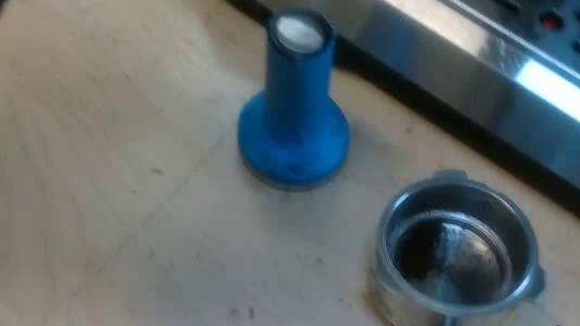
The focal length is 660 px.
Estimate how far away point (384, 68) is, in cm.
30.0
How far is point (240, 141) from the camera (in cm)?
29.3
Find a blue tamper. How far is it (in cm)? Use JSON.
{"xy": [293, 129], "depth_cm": 27.2}
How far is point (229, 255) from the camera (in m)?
0.28
